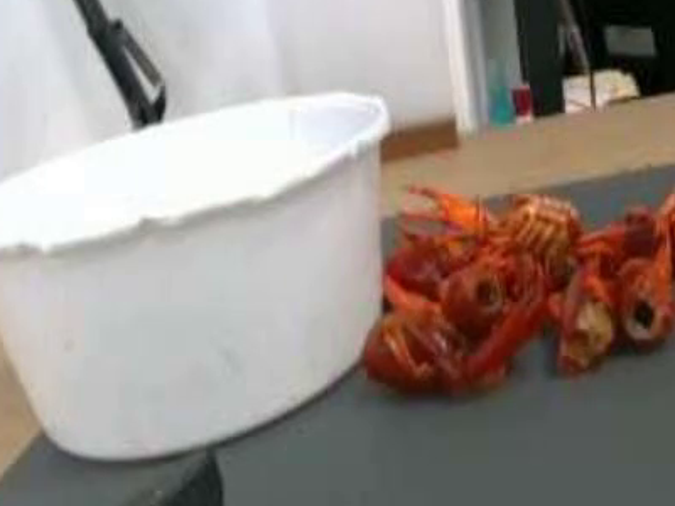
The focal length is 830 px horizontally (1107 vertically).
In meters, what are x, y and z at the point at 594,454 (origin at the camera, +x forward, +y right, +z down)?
(0.309, 0.101, 0.060)

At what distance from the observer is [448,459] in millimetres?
333

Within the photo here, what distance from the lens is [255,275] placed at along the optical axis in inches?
14.33

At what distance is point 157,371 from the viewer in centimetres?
37.2

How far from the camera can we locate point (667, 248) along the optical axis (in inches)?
16.48

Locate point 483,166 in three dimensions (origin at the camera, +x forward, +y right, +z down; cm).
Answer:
(71.8, 12.8, -5.6)

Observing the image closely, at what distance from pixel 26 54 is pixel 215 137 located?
1.447 feet

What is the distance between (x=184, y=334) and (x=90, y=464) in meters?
0.082

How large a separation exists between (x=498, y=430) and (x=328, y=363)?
0.092m

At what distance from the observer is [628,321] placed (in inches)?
14.35

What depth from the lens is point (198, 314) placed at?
36.3 cm

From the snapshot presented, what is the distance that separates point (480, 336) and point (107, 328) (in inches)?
6.42

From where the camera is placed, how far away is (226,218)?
355mm

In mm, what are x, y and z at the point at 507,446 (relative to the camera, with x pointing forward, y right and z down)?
(329, 70, 60)

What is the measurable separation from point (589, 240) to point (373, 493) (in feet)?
0.502

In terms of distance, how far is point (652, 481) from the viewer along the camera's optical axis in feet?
0.934

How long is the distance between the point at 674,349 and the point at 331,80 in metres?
0.526

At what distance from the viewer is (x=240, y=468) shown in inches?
14.51
